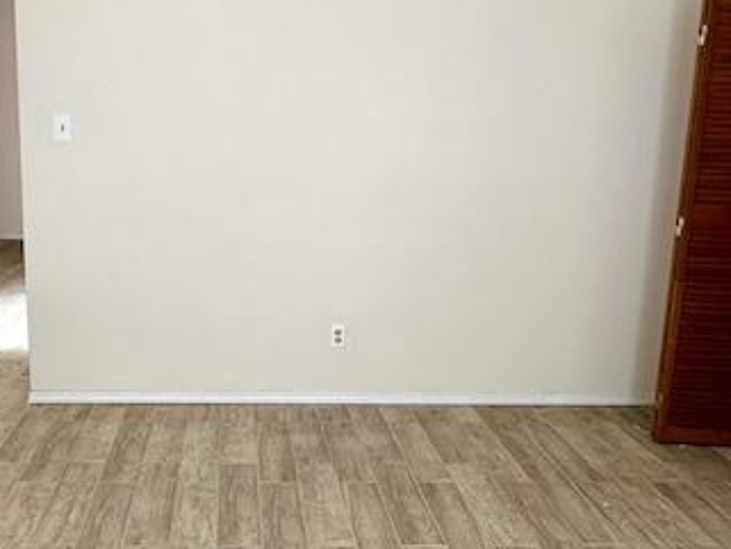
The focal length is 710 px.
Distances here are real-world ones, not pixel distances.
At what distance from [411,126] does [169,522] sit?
2103mm

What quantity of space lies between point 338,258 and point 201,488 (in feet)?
4.35

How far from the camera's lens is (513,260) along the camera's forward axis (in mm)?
3724

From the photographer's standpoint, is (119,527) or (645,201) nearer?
(119,527)

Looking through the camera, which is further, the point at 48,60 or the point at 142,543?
the point at 48,60

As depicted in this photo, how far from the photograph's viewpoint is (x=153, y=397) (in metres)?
3.56

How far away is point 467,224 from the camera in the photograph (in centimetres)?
364

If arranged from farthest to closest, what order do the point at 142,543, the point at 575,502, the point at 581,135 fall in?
the point at 581,135, the point at 575,502, the point at 142,543

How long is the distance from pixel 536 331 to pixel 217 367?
1.65m

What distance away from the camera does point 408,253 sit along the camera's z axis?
3.63 metres

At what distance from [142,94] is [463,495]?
7.45ft

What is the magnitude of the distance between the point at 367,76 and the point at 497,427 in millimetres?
1802

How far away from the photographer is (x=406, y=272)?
3.64 metres

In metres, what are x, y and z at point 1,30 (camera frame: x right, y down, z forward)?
(-3.99, -2.67, 7.14)

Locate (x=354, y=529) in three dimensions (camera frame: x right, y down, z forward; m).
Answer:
(-0.06, 0.91, 2.60)

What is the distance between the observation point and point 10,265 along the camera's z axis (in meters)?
6.52

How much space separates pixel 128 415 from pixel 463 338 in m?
1.74

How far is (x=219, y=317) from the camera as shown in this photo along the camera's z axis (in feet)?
11.6

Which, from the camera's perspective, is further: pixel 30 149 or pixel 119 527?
pixel 30 149

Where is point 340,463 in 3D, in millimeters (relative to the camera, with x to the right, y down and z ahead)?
(-125, 806, 3092)

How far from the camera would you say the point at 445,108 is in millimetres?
3511

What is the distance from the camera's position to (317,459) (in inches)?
123

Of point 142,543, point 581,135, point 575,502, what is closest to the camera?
point 142,543
